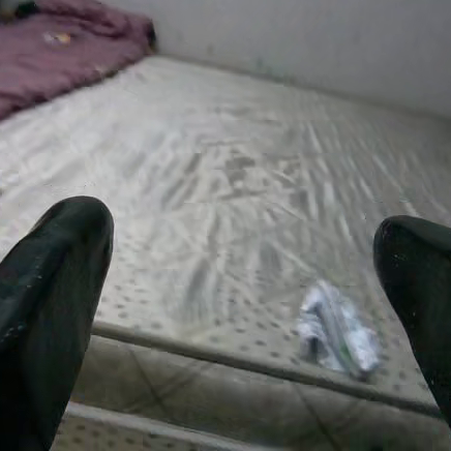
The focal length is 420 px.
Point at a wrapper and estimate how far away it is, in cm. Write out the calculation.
Position in the image: (336, 329)
Edge pixels: (327, 367), (352, 303)
Size in pixels = √((352 - 327)² + (367 - 303)²) = 69 px
Real size ≈ 6.2 cm
Depth = focal length · real size / size in pixels = 420 · 6.2 / 69 = 37.7 cm
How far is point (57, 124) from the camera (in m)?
0.739
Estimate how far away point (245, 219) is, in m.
0.570
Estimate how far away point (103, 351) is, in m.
0.353
